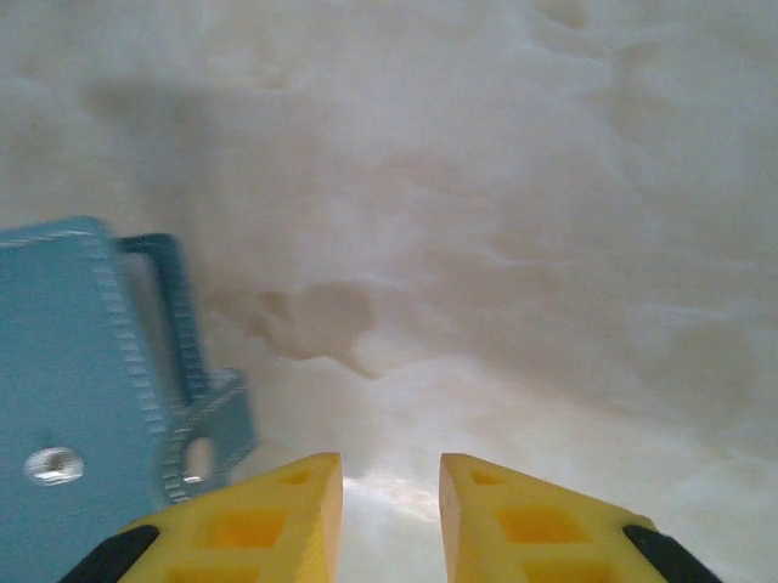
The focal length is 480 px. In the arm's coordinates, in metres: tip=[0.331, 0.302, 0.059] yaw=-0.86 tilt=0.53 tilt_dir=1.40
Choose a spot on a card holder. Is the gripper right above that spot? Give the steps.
Card holder: at (95, 436)
Where the gripper would land: (449, 411)
Error right in the picture ≈ -0.066 m
Error up in the picture ≈ 0.005 m (measured in the arm's xy plane; from this camera angle, the point appears below the landing spot)
Picture right, in the arm's axes = (cos(yaw), sin(yaw)) = (cos(-0.86), sin(-0.86)) = (0.652, -0.758)
Picture up, in the arm's axes = (-sin(yaw), cos(yaw)) = (0.758, 0.652)
Move = error right × picture right + error up × picture up = -0.066 × (0.652, -0.758) + 0.005 × (0.758, 0.652) = (-0.039, 0.053) m
Goal = tip + move = (0.331, 0.302) + (-0.039, 0.053) = (0.292, 0.355) m
Length of the move = √((-0.039)² + 0.053²) = 0.066 m
Lined up (within 0.02 m)? 0.066 ≥ 0.02, so no
